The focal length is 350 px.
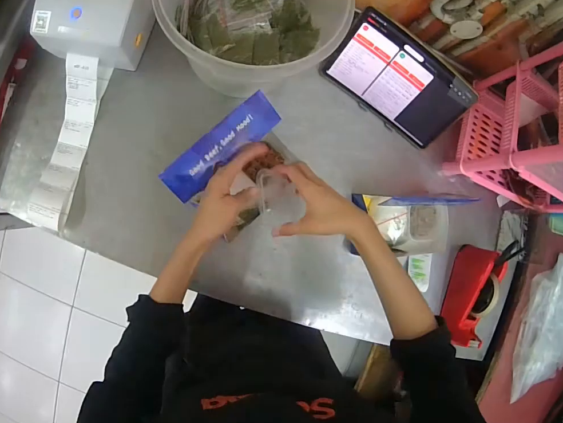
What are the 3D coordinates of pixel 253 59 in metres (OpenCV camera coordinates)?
(-0.038, -0.226, 0.491)

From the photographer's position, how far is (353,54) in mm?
557

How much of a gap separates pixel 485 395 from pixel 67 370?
1.59 meters

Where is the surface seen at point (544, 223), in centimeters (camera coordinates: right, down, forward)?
(62.6, 4.1, 66.2)

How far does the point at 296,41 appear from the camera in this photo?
51.0cm

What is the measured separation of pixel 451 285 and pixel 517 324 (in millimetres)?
233

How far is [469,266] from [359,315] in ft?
0.88

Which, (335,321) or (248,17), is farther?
(335,321)

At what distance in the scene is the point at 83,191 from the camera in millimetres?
539

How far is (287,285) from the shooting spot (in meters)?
0.61

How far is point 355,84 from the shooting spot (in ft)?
1.97

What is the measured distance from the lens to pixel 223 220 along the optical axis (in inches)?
16.20

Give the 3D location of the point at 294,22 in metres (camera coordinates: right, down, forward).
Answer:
(0.028, -0.309, 0.523)

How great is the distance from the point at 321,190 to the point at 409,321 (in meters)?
0.20

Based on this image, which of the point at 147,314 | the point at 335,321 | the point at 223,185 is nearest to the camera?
the point at 147,314

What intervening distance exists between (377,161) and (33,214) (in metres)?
0.61

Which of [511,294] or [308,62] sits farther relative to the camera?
[511,294]

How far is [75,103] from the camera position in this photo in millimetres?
512

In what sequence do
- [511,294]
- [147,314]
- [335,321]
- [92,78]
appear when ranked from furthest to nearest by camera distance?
[511,294]
[335,321]
[92,78]
[147,314]

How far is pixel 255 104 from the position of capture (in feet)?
1.45

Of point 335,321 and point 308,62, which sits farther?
point 335,321

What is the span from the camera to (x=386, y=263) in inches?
16.71

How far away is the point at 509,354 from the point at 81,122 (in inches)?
40.76
